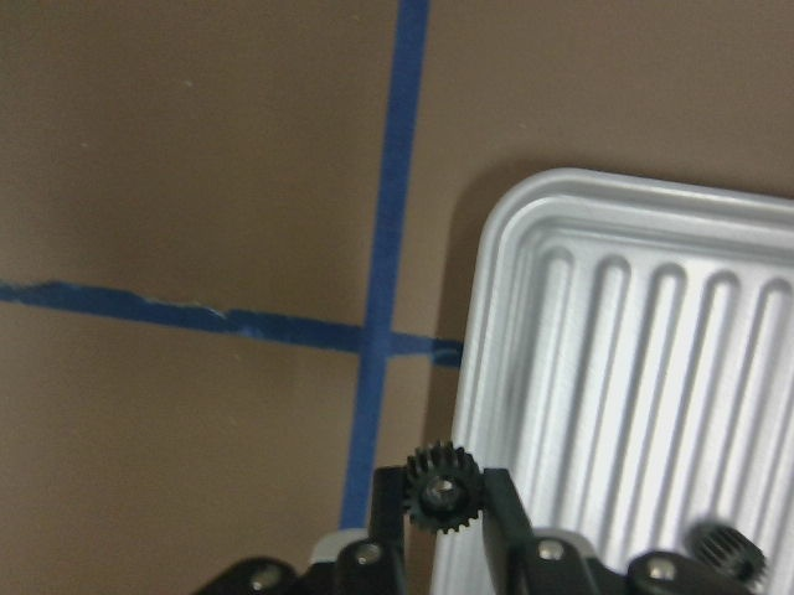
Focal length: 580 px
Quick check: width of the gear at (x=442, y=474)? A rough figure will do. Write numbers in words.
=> Two centimetres.
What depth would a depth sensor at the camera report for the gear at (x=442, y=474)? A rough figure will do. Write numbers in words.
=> Fifteen centimetres.
